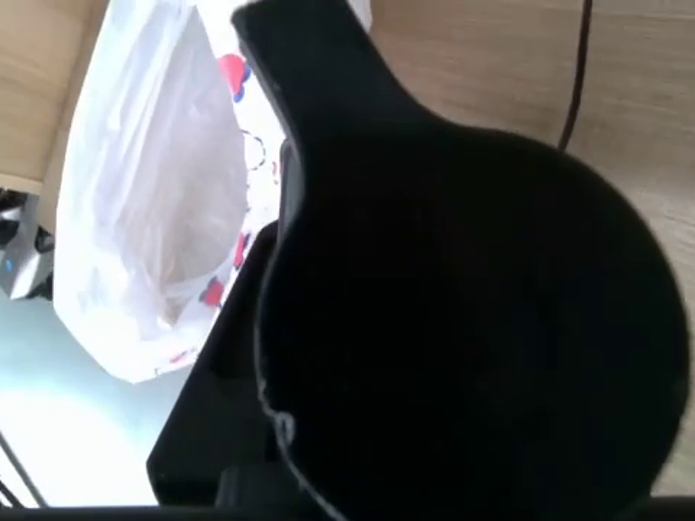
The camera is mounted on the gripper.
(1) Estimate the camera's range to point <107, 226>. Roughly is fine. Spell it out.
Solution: Sixteen inches
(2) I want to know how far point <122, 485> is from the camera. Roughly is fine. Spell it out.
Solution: Sixty inches
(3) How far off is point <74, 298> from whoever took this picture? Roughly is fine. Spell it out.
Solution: Sixteen inches
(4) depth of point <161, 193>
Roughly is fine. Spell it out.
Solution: Seventeen inches
